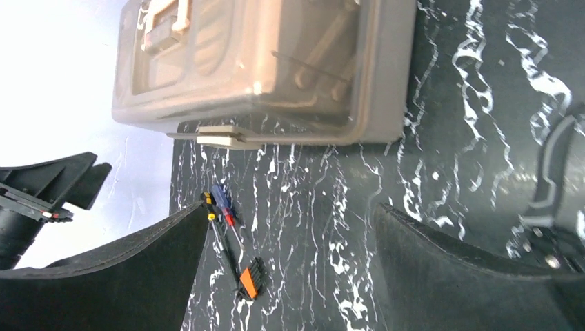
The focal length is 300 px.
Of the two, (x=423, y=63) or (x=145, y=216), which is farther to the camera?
(x=145, y=216)

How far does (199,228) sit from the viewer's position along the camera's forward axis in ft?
0.447

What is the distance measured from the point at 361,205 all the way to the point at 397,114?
0.125 metres

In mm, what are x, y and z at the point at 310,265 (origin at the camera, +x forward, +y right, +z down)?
(437, 26, 142)

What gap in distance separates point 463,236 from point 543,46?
185 millimetres

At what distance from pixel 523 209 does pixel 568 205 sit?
30 millimetres

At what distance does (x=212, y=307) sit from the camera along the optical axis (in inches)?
24.50

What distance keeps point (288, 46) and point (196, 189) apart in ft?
1.810

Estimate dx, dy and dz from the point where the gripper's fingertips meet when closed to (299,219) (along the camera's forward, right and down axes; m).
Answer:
(0.310, 0.011, 0.059)

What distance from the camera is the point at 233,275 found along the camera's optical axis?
0.564 m

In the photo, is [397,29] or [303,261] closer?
[397,29]

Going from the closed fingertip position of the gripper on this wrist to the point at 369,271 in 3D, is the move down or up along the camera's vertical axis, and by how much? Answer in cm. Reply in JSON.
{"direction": "down", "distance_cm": 10.8}

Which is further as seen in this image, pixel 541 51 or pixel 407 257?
pixel 541 51

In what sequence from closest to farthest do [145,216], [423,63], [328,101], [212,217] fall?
[328,101]
[423,63]
[212,217]
[145,216]

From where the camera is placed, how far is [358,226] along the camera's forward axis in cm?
38.3

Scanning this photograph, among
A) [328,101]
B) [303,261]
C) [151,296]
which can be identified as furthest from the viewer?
[303,261]

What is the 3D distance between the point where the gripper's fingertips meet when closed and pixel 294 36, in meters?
0.135

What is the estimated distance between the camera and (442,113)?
12.47 inches

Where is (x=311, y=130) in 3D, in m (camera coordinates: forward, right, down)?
(0.289, 0.018, -0.036)

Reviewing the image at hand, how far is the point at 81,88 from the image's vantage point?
2.255ft

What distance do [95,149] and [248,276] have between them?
498 millimetres

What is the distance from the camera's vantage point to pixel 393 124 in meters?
0.317

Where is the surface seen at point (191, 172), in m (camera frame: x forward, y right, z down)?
(0.730, -0.248, 0.010)

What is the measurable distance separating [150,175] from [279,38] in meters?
0.712

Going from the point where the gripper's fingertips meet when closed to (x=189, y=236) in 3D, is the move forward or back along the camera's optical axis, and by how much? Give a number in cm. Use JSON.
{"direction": "back", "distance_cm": 2.7}

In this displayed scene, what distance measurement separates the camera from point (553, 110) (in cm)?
25.2

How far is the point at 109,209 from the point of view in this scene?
74.0cm
